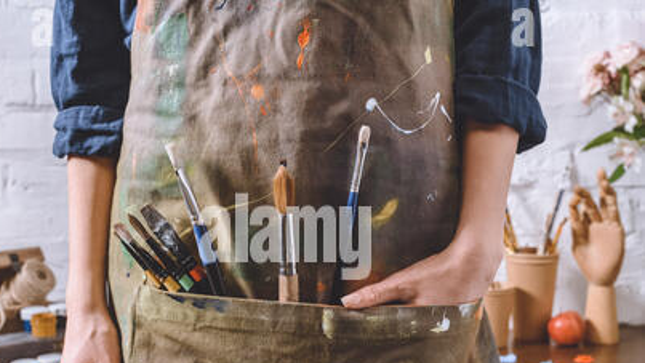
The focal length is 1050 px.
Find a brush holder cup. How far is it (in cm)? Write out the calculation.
Location: (532, 295)
Opposite edges: (532, 343), (533, 255)
Size in the image = √((533 - 532)² + (343 - 255)²) = 88 px
Actual size ≈ 16.0 cm
Depth = focal length × actual size / size in the image = 1050 × 16.0 / 88 = 190.9 cm
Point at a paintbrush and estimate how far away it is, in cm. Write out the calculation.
Location: (199, 227)
Opposite edges: (170, 144), (221, 295)
Size in the image = √((221 - 170)² + (295 - 144)²) = 159 px
Actual size ≈ 16.3 cm
Depth = focal length × actual size / size in the image = 1050 × 16.3 / 159 = 107.6 cm
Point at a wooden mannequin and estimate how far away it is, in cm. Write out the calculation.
Location: (599, 256)
Opposite edges: (597, 173), (604, 343)
Size in the image = √((604 - 597)² + (343 - 173)²) = 170 px
Actual size ≈ 31.0 cm
Depth = focal length × actual size / size in the image = 1050 × 31.0 / 170 = 191.5 cm
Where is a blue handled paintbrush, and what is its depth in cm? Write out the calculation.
Location: (359, 173)
Opposite edges: (351, 234), (365, 127)
Size in the image = √((365 - 351)² + (234 - 127)²) = 108 px
Actual size ≈ 10.9 cm
Depth = focal length × actual size / size in the image = 1050 × 10.9 / 108 = 106.0 cm
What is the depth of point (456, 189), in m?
1.115
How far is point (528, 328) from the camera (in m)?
1.926
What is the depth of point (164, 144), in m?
1.102
